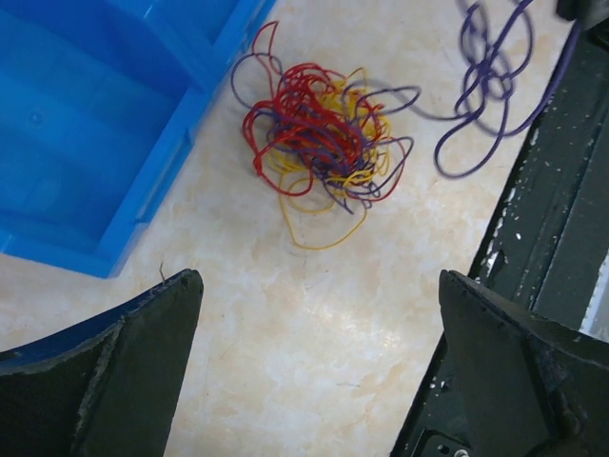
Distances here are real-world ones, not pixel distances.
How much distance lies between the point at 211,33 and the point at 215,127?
7.8 cm

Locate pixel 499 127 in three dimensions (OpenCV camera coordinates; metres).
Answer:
(0.185, -0.096, 0.382)

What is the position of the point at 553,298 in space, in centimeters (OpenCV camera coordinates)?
(23.1, 6.5, 37.1)

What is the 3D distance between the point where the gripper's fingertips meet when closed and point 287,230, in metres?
0.194

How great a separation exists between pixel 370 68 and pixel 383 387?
0.913 feet

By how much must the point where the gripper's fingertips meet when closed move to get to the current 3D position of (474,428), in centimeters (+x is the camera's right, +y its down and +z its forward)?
(4.2, 3.7, -3.7)

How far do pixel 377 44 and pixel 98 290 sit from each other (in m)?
0.311

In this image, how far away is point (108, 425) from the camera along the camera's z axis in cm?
8.7

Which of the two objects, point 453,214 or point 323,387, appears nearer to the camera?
point 323,387

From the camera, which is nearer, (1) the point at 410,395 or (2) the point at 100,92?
(2) the point at 100,92

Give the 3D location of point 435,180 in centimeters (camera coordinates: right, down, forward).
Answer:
(11.8, -4.3, 36.7)

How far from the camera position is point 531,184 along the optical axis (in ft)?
1.254

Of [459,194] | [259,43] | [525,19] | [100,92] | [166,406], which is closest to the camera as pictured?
[166,406]

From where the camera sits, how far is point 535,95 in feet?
1.283

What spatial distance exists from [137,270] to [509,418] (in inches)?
11.35

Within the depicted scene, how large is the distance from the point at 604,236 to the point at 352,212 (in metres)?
0.254

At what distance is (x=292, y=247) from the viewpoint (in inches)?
13.44

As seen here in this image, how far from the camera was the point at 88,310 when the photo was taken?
0.312 meters

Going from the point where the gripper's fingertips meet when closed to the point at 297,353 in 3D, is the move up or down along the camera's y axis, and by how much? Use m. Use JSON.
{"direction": "down", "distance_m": 0.083}

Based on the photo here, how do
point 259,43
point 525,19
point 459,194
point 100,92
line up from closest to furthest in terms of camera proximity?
point 100,92 → point 259,43 → point 459,194 → point 525,19

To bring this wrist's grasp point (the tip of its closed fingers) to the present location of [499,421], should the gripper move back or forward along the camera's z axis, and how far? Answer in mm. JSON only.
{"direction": "back", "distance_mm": 51}

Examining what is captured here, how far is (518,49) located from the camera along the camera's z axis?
39.1cm

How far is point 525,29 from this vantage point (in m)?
0.394

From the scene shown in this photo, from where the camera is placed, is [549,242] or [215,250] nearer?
[215,250]

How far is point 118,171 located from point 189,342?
22.4 cm

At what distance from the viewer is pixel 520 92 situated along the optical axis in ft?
1.274

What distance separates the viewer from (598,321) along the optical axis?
1.243ft
